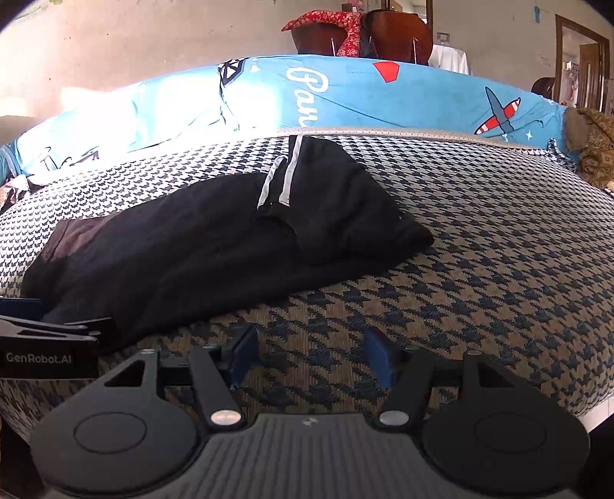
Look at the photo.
Which is farther out, the surface at x=207, y=154 or the surface at x=530, y=225?
Answer: the surface at x=207, y=154
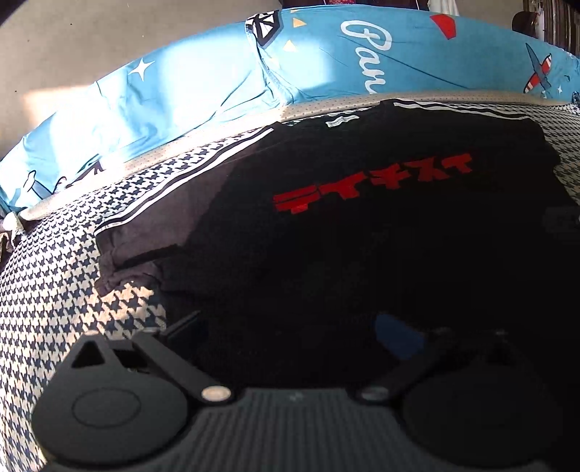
Which is farther out, the surface at x=478, y=137 or the surface at x=433, y=257?
Answer: the surface at x=478, y=137
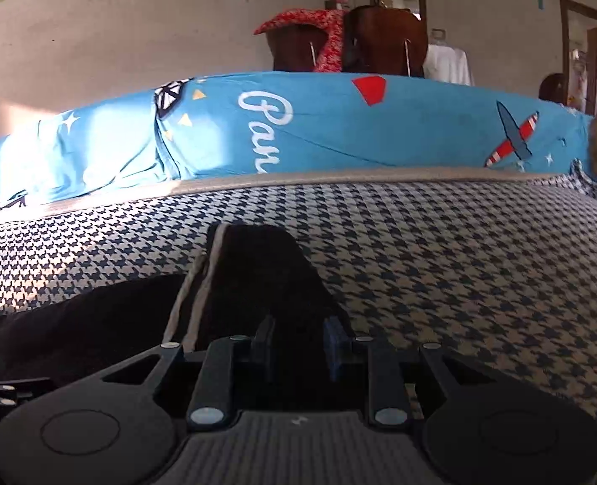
Which is farther out, the surface at x=144, y=86 or the surface at x=333, y=2?
Answer: the surface at x=333, y=2
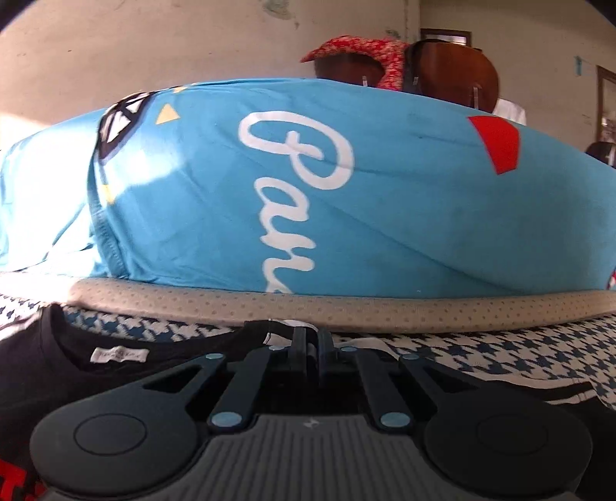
Which is farther out, the surface at x=241, y=196 or the surface at x=402, y=70?
Answer: the surface at x=402, y=70
